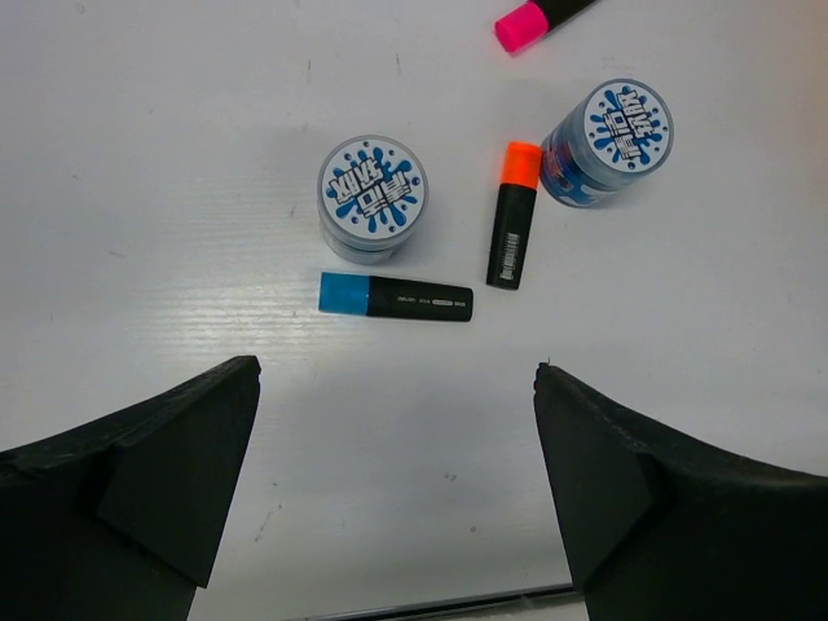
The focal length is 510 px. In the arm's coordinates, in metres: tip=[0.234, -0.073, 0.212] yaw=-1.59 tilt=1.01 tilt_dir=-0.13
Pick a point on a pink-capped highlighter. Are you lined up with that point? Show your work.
Pink-capped highlighter: pixel (537, 20)
Going straight down, the gripper lands at: (355, 373)
Offset right in the picture ≈ 0.125 m
Offset up in the picture ≈ 0.257 m
Picture right, in the arm's axes = (cos(yaw), sin(yaw)) = (cos(-1.59), sin(-1.59)) = (-0.019, -1.000)
Picture up, in the arm's axes = (-sin(yaw), cos(yaw)) = (1.000, -0.019)
Move = offset right * picture right + offset up * picture up = 0.125 * (-0.019, -1.000) + 0.257 * (1.000, -0.019) = (0.255, -0.130) m
Target = tip + move = (0.234, -0.073) + (0.255, -0.130) = (0.489, -0.203) m
Distance to move = sqrt(0.255^2 + (-0.130)^2) = 0.286 m
Lined up (within 0.02 m)? 0.286 >= 0.02, so no
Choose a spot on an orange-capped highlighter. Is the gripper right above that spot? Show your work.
Orange-capped highlighter: pixel (514, 215)
Going straight down, the gripper lands at: (355, 373)
Offset right in the picture ≈ 0.108 m
Offset up in the picture ≈ 0.111 m
Picture right, in the arm's axes = (cos(yaw), sin(yaw)) = (cos(-1.59), sin(-1.59)) = (-0.019, -1.000)
Picture up, in the arm's axes = (-sin(yaw), cos(yaw)) = (1.000, -0.019)
Move = offset right * picture right + offset up * picture up = 0.108 * (-0.019, -1.000) + 0.111 * (1.000, -0.019) = (0.109, -0.110) m
Target = tip + move = (0.234, -0.073) + (0.109, -0.110) = (0.343, -0.183) m
Distance to move = sqrt(0.109^2 + (-0.110)^2) = 0.155 m
Lined up (within 0.02 m)? 0.155 >= 0.02, so no
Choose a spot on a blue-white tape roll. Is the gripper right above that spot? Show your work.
Blue-white tape roll: pixel (373, 197)
Going straight down, the gripper lands at: (355, 373)
Offset right in the picture ≈ 0.004 m
Offset up in the picture ≈ 0.099 m
Picture right, in the arm's axes = (cos(yaw), sin(yaw)) = (cos(-1.59), sin(-1.59)) = (-0.019, -1.000)
Picture up, in the arm's axes = (-sin(yaw), cos(yaw)) = (1.000, -0.019)
Move = offset right * picture right + offset up * picture up = 0.004 * (-0.019, -1.000) + 0.099 * (1.000, -0.019) = (0.099, -0.006) m
Target = tip + move = (0.234, -0.073) + (0.099, -0.006) = (0.333, -0.079) m
Distance to move = sqrt(0.099^2 + (-0.006)^2) = 0.099 m
Lined up (within 0.02 m)? 0.099 >= 0.02, so no
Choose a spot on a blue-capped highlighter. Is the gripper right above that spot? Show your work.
Blue-capped highlighter: pixel (395, 295)
Going straight down, the gripper lands at: (355, 373)
Offset right in the picture ≈ 0.024 m
Offset up in the picture ≈ 0.051 m
Picture right, in the arm's axes = (cos(yaw), sin(yaw)) = (cos(-1.59), sin(-1.59)) = (-0.019, -1.000)
Picture up, in the arm's axes = (-sin(yaw), cos(yaw)) = (1.000, -0.019)
Move = offset right * picture right + offset up * picture up = 0.024 * (-0.019, -1.000) + 0.051 * (1.000, -0.019) = (0.051, -0.025) m
Target = tip + move = (0.234, -0.073) + (0.051, -0.025) = (0.285, -0.098) m
Distance to move = sqrt(0.051^2 + (-0.025)^2) = 0.057 m
Lined up (within 0.02 m)? 0.057 >= 0.02, so no
